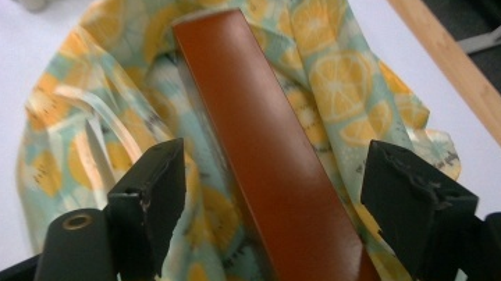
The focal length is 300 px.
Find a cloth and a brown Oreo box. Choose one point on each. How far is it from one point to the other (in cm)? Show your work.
Cloth: pixel (109, 106), depth ≈ 18.8 cm
Brown Oreo box: pixel (315, 262), depth ≈ 14.9 cm
Offset across the image ≈ 14.5 cm
Depth offset = 18.8 - 14.9 = 3.9 cm
Total distance = sqrt(offset across the image^2 + depth offset^2) = sqrt(14.5^2 + 3.9^2) = 15.0 cm
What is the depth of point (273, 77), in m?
0.185
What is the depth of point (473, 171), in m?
0.268
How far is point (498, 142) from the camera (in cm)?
31.2
